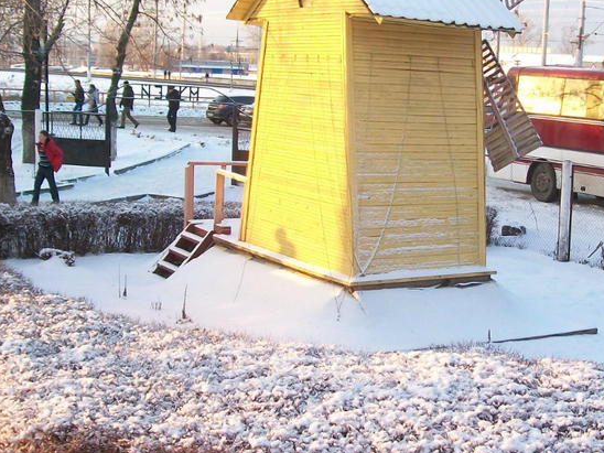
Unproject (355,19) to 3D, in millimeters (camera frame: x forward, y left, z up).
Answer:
(10016, -626, 2418)

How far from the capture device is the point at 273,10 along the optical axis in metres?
11.6

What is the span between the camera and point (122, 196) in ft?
64.4

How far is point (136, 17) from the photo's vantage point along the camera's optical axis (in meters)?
23.7

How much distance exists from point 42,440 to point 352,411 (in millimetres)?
1736

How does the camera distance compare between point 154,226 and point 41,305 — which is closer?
point 41,305

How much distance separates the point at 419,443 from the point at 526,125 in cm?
782

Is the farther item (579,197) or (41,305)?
(579,197)

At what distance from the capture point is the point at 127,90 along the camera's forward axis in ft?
124

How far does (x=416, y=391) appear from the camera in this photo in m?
5.40

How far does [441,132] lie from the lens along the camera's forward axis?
34.8 feet

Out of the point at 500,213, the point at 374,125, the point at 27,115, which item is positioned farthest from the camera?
the point at 27,115

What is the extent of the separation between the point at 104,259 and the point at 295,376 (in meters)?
9.24

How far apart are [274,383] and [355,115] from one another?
16.6 ft

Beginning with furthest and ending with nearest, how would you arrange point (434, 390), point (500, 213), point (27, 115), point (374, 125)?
point (27, 115) → point (500, 213) → point (374, 125) → point (434, 390)

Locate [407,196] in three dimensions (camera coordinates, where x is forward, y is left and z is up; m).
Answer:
(10.45, -1.29, 0.36)

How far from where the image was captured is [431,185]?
34.8ft

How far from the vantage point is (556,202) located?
20.9 meters

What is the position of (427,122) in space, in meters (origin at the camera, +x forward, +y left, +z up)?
(10.51, -1.54, 1.28)

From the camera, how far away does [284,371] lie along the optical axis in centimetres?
592

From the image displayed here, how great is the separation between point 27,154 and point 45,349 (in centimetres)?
1821

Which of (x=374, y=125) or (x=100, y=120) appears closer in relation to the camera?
(x=374, y=125)

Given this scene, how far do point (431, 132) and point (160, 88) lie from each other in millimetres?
43828
